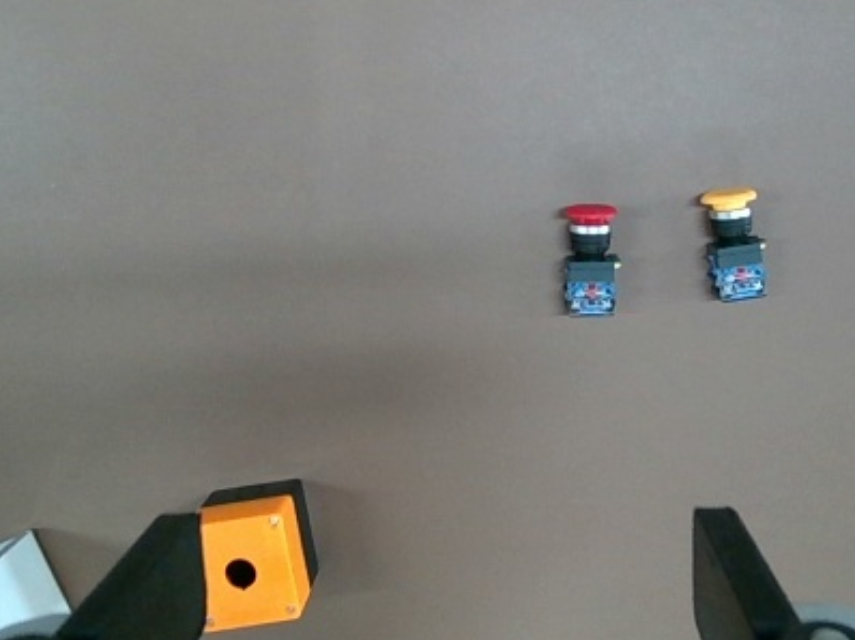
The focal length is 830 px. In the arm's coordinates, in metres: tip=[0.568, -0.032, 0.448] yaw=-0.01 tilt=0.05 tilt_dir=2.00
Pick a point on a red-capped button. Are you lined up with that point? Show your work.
Red-capped button: at (581, 213)
Going straight down, the gripper lands at: (495, 258)
Offset right in the picture ~ 0.061 m
Offset up in the picture ~ 0.035 m
Picture right, in the arm's axes = (cos(yaw), sin(yaw)) = (cos(-0.01), sin(-0.01)) = (1.000, -0.010)
Picture up, in the arm's axes = (-sin(yaw), cos(yaw)) = (0.010, 1.000)
Move = offset right * picture right + offset up * picture up = 0.061 * (1.000, -0.010) + 0.035 * (0.010, 1.000) = (0.061, 0.034) m
New position = tip + move = (0.568, -0.032) + (0.061, 0.034) = (0.629, 0.002) m
Distance to move = sqrt(0.061**2 + 0.034**2) = 0.070 m
Lined up (within 0.02 m)? 0.070 >= 0.02, so no
